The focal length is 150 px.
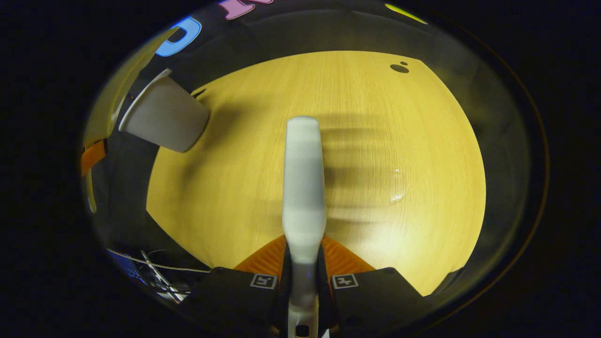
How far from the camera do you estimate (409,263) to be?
0.14m

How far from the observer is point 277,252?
3.89 inches

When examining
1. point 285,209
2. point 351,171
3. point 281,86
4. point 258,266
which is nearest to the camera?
point 258,266

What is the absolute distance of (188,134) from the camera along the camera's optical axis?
0.989 ft

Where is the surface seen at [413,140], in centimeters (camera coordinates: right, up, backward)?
(17.7, 5.8, -18.2)

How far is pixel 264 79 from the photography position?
309 mm

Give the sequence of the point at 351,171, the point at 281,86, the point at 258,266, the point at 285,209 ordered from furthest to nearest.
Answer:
the point at 281,86, the point at 351,171, the point at 285,209, the point at 258,266

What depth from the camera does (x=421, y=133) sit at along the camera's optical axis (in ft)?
0.59

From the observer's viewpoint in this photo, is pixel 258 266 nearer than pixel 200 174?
Yes

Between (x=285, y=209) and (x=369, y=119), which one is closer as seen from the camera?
(x=285, y=209)

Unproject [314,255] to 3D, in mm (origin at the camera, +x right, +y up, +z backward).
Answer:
(10, -71, -98)

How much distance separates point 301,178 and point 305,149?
0.03 metres

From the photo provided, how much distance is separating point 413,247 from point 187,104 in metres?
0.56

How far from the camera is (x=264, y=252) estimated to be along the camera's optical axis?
9.8cm

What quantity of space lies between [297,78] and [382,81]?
0.612 ft

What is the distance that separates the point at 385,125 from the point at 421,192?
0.427 ft

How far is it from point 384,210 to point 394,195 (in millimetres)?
26

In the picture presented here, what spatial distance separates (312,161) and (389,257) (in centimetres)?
19.6

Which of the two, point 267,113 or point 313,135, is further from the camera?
point 267,113

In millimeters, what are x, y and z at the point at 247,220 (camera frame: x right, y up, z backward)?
(-93, -94, -234)

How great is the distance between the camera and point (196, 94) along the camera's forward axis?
426 millimetres

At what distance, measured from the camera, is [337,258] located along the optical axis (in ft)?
0.29

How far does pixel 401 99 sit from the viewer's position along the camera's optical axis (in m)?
0.20
